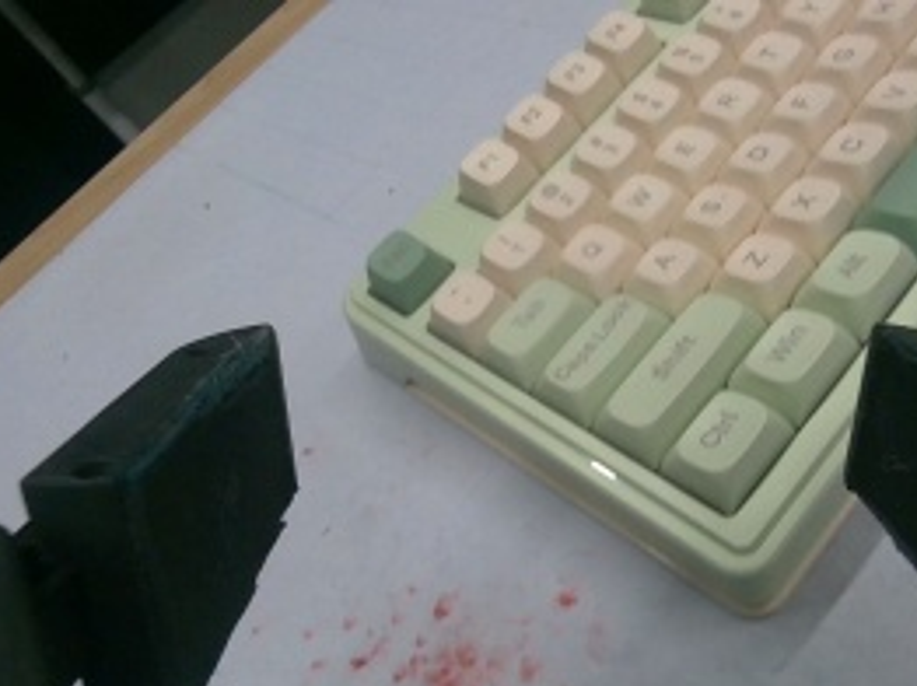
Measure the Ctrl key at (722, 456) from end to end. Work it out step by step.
Actual span ≈ 2.3 cm
Edges: (693, 495), (762, 403)
Span in pixels = √((762 − 693)² + (495 − 403)²) = 115 px
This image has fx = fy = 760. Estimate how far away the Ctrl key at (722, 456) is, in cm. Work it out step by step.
Distance = focal length × actual span / span in pixels = 760 × 2.3 / 115 = 15.2 cm
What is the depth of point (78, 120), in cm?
143.4
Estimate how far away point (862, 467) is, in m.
0.10
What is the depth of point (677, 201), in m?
0.19
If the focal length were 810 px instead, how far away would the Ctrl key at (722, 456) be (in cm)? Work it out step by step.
Distance = focal length × actual span / span in pixels = 810 × 2.3 / 115 = 16.2 cm
